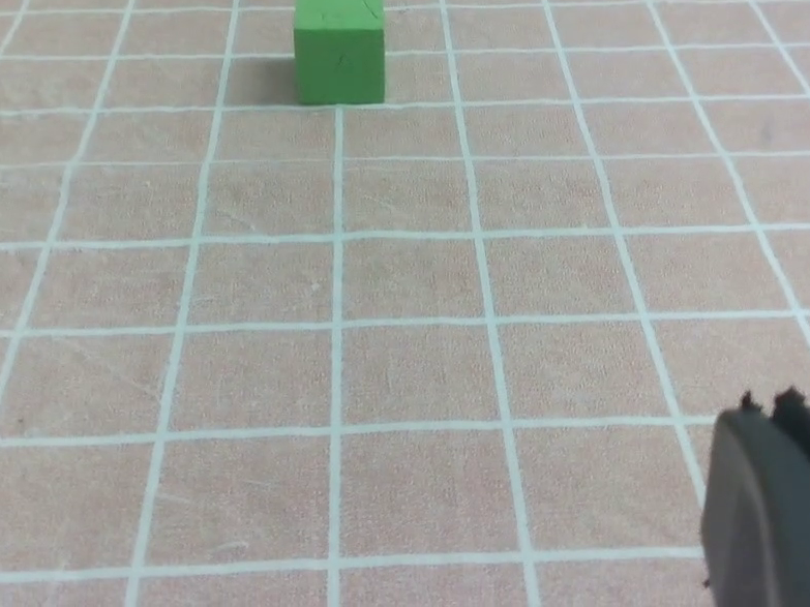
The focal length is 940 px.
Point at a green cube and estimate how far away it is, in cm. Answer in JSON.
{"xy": [338, 43], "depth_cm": 36.8}
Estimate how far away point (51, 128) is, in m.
0.374
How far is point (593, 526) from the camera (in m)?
0.247
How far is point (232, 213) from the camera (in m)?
0.338
